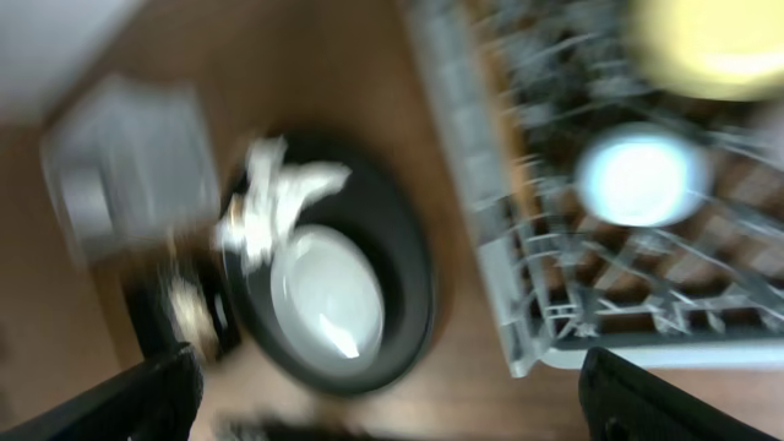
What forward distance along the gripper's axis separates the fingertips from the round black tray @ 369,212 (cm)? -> roughly 36.4 centimeters
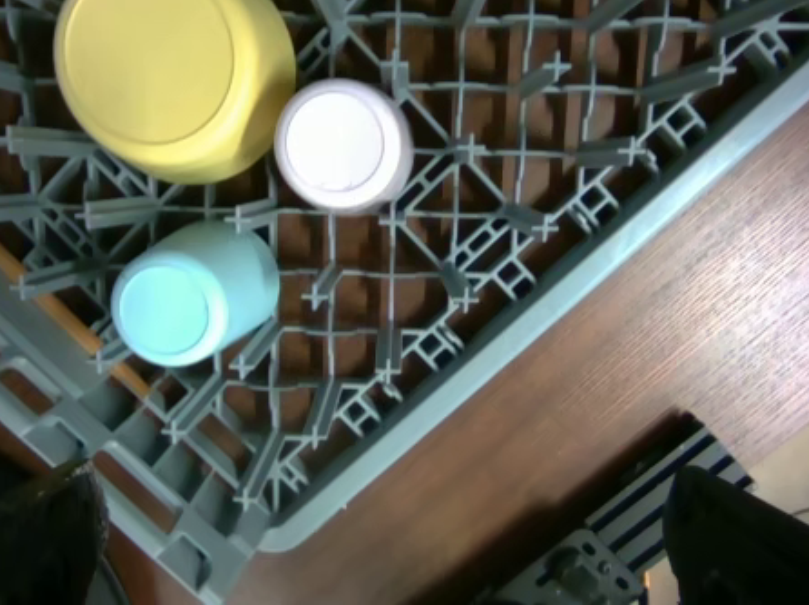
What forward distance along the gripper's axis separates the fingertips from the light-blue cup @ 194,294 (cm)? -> roughly 17.7 centimeters
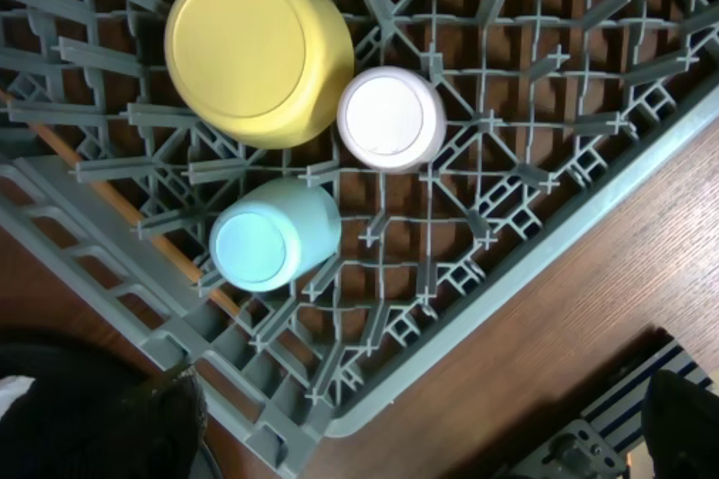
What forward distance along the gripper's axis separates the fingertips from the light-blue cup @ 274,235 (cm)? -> roughly 17.7 centimeters
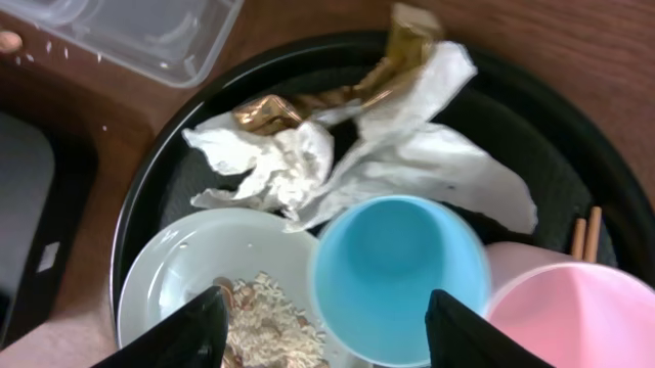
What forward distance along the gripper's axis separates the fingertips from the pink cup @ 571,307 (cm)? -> roughly 7.2 centimeters
